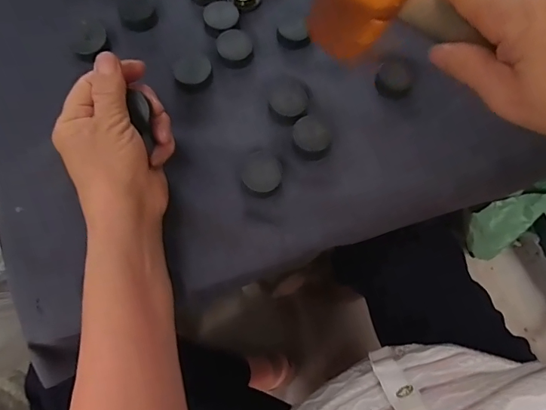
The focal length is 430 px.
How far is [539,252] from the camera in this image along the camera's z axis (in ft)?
2.806

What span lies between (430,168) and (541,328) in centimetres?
63.2

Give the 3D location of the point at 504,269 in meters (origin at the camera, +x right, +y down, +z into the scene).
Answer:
(0.455, 0.126, 0.853)

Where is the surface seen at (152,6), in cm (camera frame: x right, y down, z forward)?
(-11.2, -18.5, 40.7)

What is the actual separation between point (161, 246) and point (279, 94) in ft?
0.526

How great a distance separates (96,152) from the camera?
281 mm

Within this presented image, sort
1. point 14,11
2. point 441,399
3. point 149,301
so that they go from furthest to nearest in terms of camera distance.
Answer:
point 14,11 → point 149,301 → point 441,399

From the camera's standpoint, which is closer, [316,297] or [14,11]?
[14,11]

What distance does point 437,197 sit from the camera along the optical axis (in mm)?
360

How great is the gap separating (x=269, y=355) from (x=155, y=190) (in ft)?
1.621

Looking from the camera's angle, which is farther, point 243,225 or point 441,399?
point 243,225

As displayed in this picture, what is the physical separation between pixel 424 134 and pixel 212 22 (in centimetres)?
21.7

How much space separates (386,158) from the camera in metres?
0.367

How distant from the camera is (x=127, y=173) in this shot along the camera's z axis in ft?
0.926

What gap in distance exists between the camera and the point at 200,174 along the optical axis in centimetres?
35.1

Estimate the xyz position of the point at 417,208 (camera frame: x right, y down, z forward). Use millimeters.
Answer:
(119, 3, 358)

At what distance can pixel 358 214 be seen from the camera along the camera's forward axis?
0.350m

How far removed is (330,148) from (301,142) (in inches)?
1.11

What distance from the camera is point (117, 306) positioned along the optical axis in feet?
0.897

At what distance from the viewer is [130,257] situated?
0.930 ft

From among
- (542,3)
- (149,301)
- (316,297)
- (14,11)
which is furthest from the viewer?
(316,297)

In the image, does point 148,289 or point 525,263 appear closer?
point 148,289

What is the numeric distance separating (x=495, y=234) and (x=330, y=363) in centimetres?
35.8
